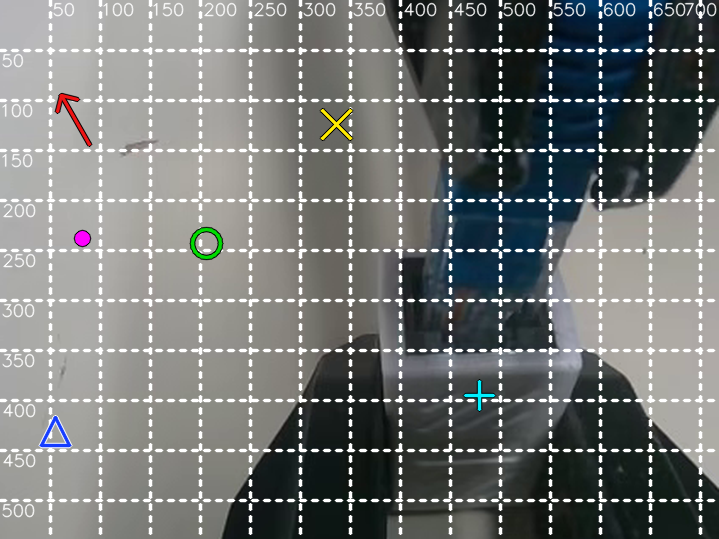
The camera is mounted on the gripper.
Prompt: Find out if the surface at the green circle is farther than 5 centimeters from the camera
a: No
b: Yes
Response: b

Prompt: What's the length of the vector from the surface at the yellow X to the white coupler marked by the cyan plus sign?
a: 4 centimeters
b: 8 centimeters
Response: b

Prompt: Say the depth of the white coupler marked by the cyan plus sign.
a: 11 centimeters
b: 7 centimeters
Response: b

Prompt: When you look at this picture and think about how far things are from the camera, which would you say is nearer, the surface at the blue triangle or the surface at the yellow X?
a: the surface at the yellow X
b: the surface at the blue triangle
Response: b

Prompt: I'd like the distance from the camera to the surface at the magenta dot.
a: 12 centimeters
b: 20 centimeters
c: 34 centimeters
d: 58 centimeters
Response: a

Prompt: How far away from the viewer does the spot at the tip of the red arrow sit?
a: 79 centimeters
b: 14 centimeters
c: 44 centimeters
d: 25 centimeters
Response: b

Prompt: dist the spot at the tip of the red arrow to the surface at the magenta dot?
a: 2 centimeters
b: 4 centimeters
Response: b

